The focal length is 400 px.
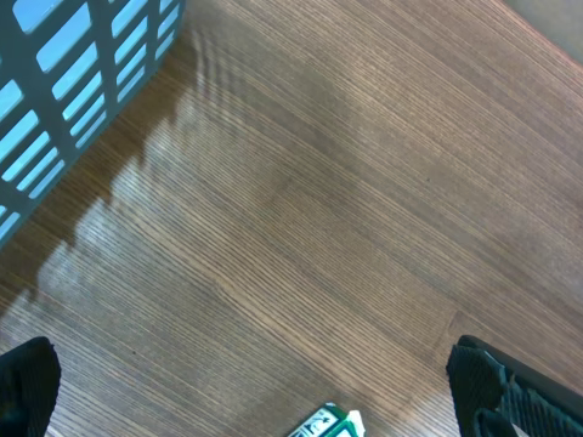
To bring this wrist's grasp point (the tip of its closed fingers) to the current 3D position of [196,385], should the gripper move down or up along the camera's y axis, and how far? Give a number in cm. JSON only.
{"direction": "down", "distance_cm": 7.5}

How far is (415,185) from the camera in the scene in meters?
0.328

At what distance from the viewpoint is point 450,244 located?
0.326m

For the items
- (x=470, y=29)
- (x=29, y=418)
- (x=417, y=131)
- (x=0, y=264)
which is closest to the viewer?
(x=29, y=418)

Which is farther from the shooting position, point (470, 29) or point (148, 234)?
point (470, 29)

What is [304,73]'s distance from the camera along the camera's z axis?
0.320 m

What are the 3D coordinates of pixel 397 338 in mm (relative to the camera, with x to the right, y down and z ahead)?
(78, 88, 297)

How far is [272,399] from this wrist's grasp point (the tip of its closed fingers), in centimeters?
19.0

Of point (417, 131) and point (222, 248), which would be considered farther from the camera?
point (417, 131)

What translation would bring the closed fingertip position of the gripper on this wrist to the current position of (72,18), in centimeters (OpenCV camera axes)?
(-6.5, -10.2, 3.3)

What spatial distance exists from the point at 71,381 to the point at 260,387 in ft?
0.394

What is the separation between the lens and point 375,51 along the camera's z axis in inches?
13.52

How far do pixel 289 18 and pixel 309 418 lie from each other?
30.7cm

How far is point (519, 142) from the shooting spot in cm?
36.6

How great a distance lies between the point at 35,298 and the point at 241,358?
5.42 inches

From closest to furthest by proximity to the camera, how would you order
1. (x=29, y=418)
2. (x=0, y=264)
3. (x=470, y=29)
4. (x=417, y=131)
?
(x=29, y=418)
(x=0, y=264)
(x=417, y=131)
(x=470, y=29)

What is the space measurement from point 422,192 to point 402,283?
76mm

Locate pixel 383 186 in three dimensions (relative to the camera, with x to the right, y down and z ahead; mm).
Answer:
(72, -25, 319)

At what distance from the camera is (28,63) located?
0.119m

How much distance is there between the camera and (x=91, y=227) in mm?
252

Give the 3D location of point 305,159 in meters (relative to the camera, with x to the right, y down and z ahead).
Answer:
(0.010, -0.045, 0.305)

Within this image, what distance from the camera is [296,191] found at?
298 mm

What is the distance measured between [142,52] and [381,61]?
0.692 feet

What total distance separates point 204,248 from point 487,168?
0.817 feet

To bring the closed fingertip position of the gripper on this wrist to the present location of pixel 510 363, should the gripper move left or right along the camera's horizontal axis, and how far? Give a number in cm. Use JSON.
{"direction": "right", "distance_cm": 5.3}

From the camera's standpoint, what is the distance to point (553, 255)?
35.2 centimetres

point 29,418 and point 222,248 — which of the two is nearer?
point 29,418
